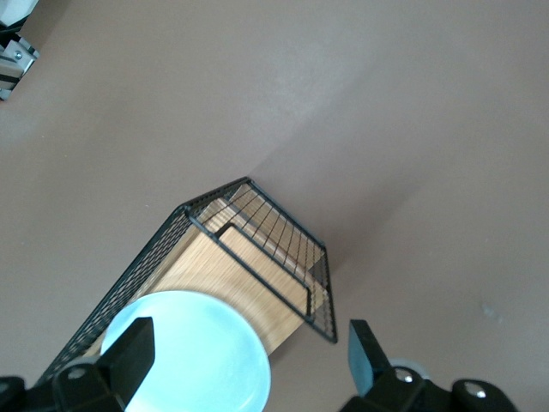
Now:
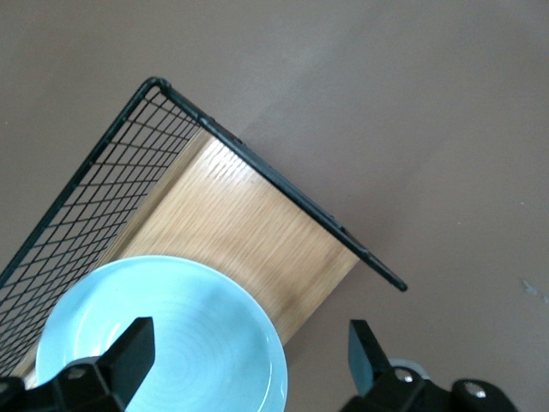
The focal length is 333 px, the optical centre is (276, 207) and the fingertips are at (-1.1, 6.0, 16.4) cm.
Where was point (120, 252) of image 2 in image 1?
[154, 286]
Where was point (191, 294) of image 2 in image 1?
[204, 317]
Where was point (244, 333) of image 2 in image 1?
[240, 345]
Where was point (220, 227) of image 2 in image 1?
[227, 270]
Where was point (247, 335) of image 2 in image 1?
[242, 346]
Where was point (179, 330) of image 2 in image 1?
[193, 342]
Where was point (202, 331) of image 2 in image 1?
[209, 343]
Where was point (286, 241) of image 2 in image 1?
[272, 284]
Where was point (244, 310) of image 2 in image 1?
[241, 330]
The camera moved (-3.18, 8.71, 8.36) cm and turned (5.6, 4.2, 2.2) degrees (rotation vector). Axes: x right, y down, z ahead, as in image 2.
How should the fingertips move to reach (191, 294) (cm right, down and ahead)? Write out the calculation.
In image 1: (204, 317)
Lens distortion: small
Corrected for the turn = (204, 317) rotated by (-5.6, -4.2, -2.2) degrees = (180, 360)
Shift in y = 360 - 294 = 66 px
Pixels from centre = 360 - 207 = 153 px
Depth = (focal length * move down - pixels from centre * move ahead) / shift = (333 * 8.71 - 153 * 8.36) / 66 = (2900.43 - 1279.08) / 66 = 1621.35 / 66 = 24.6 cm
Right of the camera = (x - centre x) * depth / focal length = (191 - 276) * 24.6 / 333 = -6.3 cm
Down from the camera = (y - centre y) * depth / focal length = (294 - 207) * 24.6 / 333 = 6.4 cm
Offset = (right, down, depth) - fingertips = (-6.3, 6.4, 24.6) - (-1.1, 6.0, 16.4) = (-5.2, 0.4, 8.2) cm
Would the fingertips close on that exact spot? no
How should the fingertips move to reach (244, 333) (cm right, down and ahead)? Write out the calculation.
In image 1: (240, 345)
Lens distortion: small
Corrected for the turn = (240, 345) rotated by (-5.6, -4.2, -2.2) degrees = (219, 388)
Shift in y = 388 - 333 = 55 px
Pixels from centre = 388 - 207 = 181 px
Depth = (focal length * move down - pixels from centre * move ahead) / shift = (333 * 8.71 - 181 * 8.36) / 55 = (2900.43 - 1513.16) / 55 = 1387.27 / 55 = 25.2 cm
Right of the camera = (x - centre x) * depth / focal length = (244 - 276) * 25.2 / 333 = -2.4 cm
Down from the camera = (y - centre y) * depth / focal length = (333 - 207) * 25.2 / 333 = 9.5 cm
Offset = (right, down, depth) - fingertips = (-2.4, 9.5, 25.2) - (-1.1, 6.0, 16.4) = (-1.3, 3.5, 8.8) cm
Would the fingertips close on that exact spot? no
